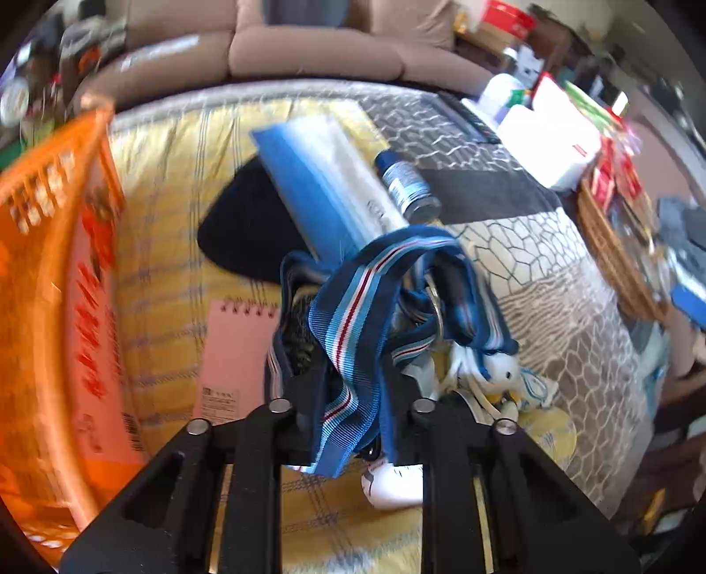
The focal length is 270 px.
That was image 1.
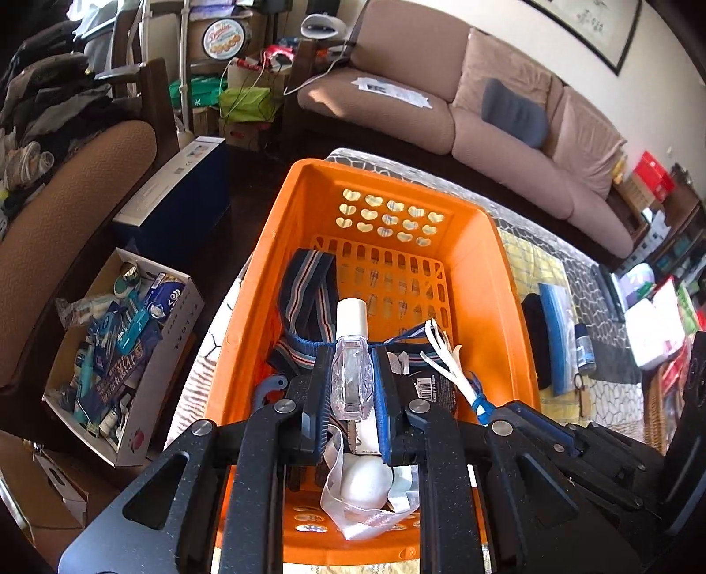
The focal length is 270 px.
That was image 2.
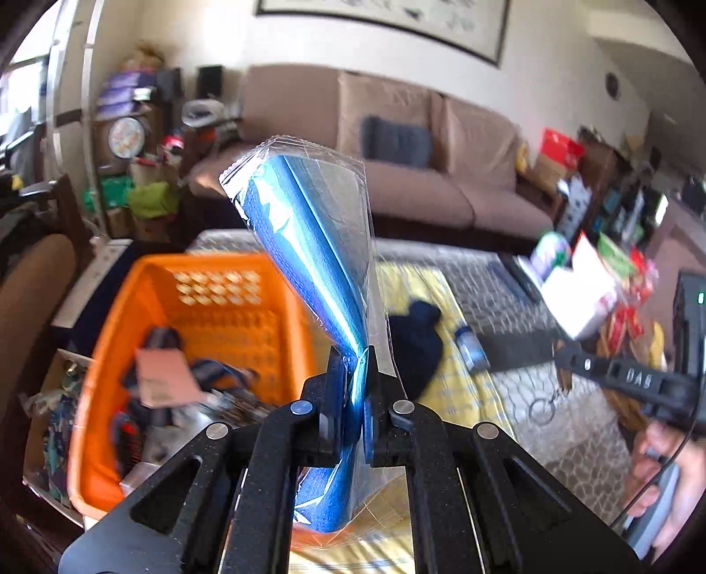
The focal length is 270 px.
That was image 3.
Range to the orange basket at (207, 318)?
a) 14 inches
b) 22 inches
a) 14 inches
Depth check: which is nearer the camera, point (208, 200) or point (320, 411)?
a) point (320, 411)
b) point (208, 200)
a) point (320, 411)
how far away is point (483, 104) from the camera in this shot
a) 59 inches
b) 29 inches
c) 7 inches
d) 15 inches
a) 59 inches
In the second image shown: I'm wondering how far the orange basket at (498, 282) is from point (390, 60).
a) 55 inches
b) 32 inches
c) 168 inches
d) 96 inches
a) 55 inches
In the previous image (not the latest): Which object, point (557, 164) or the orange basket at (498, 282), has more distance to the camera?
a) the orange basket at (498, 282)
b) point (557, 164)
b) point (557, 164)
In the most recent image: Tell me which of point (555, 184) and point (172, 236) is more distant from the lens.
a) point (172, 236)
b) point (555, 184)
b) point (555, 184)
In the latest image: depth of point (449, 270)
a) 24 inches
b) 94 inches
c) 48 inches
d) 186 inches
a) 24 inches
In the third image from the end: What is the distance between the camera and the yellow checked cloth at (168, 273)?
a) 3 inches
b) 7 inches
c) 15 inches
b) 7 inches
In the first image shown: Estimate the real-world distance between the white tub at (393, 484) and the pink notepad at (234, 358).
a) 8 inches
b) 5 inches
b) 5 inches
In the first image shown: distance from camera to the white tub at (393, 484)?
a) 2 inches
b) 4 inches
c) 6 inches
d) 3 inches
b) 4 inches
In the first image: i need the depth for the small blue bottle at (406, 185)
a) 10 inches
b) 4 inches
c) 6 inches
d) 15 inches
a) 10 inches
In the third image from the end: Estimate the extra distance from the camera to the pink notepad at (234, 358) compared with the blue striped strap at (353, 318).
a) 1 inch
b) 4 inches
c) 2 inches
c) 2 inches
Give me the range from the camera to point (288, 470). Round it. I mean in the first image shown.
5 inches
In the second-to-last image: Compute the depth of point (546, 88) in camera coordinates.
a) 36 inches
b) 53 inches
a) 36 inches
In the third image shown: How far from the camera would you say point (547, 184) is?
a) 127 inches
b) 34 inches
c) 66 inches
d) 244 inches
c) 66 inches
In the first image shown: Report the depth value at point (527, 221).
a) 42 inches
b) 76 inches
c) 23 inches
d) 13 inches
d) 13 inches
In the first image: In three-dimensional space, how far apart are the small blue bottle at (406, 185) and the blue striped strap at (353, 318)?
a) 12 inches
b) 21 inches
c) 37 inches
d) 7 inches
d) 7 inches
